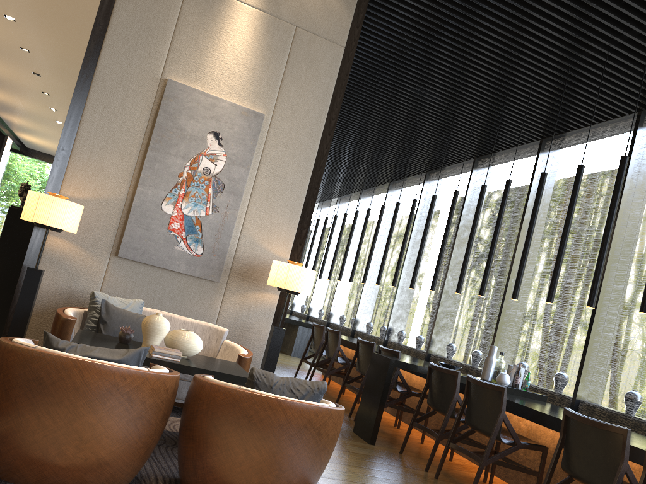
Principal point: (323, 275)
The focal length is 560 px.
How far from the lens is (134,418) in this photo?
233 cm

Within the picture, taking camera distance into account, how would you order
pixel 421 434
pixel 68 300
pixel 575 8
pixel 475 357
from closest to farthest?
pixel 68 300 → pixel 575 8 → pixel 421 434 → pixel 475 357

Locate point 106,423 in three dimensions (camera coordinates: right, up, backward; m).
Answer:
(-0.88, -0.60, -2.26)

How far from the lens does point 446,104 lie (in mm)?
7098

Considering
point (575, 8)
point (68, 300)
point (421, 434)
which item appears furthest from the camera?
point (421, 434)

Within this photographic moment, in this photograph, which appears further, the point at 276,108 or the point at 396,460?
the point at 276,108

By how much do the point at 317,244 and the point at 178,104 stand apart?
10.7 meters

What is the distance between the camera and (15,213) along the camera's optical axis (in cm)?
464

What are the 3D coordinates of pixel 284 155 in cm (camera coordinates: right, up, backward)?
(-34, 105, -492)

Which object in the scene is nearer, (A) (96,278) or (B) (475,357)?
(A) (96,278)

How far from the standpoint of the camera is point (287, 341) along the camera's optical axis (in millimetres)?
11250

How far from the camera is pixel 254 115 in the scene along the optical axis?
4778mm

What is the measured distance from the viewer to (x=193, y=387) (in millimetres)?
2657

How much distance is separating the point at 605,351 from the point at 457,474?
2.25 m

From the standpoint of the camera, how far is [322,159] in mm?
5022

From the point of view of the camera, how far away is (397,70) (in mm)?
6510

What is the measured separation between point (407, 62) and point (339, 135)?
10.5 feet

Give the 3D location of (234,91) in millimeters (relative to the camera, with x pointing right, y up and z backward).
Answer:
(-754, 1562, -4752)

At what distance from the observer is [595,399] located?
5.89 meters

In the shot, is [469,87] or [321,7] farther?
[469,87]

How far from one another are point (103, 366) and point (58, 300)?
243 centimetres

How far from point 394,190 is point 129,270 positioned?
7.79 m

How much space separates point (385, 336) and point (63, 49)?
7780 millimetres
